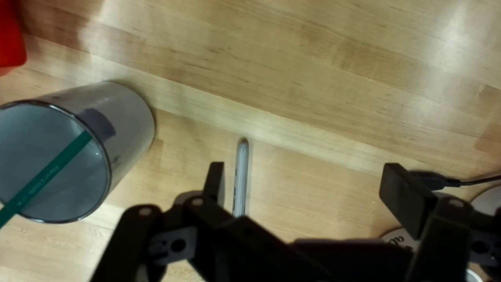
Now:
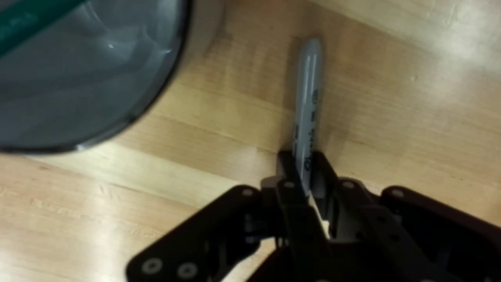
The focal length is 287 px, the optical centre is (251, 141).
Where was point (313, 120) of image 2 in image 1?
hidden
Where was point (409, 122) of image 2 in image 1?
[272, 183]
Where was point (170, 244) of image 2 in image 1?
on the gripper
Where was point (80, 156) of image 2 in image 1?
hidden
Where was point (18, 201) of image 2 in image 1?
[37, 238]
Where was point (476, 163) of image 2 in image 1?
[320, 206]
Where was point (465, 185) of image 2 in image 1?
[317, 219]
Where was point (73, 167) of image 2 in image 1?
hidden
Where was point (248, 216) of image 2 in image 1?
on the gripper
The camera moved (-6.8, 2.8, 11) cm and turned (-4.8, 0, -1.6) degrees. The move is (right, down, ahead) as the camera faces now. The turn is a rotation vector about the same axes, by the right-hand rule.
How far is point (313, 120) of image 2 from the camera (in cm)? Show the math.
In image 1: hidden, so can't triangulate
Estimated depth ~ 15.1 cm
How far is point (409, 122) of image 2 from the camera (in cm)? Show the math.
In image 1: (272, 183)
Lens distortion: small
With the camera's turn undone = (272, 183) rotated by (4.8, 0, 1.6) degrees = (271, 159)
Disparity in x = 271 - 409 = -138 px
Pixels from centre = 271 - 251 = 20 px
Depth = (focal length * move right - pixels from centre * move ahead) / disparity = (287 * (-6.8) - 20 * 11) / (-138) = (-1951.6 - 220) / (-138) = -2171.6 / (-138) = 15.7 cm
